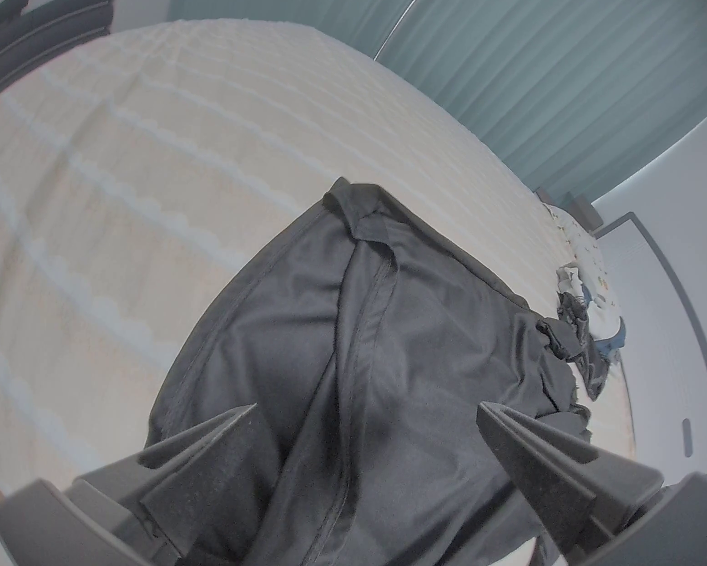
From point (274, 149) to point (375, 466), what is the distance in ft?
0.96

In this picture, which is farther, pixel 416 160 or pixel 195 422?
pixel 416 160

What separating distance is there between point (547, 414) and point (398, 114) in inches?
25.54

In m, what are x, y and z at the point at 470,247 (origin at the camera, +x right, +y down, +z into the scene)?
(0.174, -0.054, 0.326)

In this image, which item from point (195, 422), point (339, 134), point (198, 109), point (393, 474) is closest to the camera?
point (195, 422)

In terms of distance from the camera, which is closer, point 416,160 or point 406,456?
point 406,456

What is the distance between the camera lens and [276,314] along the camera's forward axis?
0.490 ft

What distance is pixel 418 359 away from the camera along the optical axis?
0.18m

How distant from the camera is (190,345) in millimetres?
115

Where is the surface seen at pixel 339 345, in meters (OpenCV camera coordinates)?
(-0.009, 0.041, 0.154)

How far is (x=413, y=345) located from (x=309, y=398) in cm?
9.3

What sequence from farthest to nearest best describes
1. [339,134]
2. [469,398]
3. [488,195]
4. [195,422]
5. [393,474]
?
[488,195] → [339,134] → [469,398] → [393,474] → [195,422]

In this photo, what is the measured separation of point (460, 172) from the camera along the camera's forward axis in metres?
0.48

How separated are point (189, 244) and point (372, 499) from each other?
20.4 centimetres

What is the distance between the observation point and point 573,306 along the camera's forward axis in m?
0.41

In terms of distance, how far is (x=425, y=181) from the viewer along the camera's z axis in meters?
0.36

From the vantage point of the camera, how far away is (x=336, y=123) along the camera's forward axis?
1.040ft

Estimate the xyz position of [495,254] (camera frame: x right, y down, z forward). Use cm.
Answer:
(24.4, -5.1, 36.5)

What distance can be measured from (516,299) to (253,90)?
0.49m

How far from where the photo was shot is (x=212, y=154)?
18.8cm

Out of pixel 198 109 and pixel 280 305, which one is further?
pixel 198 109

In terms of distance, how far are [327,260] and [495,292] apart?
238mm

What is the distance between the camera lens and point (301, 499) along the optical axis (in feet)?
0.32
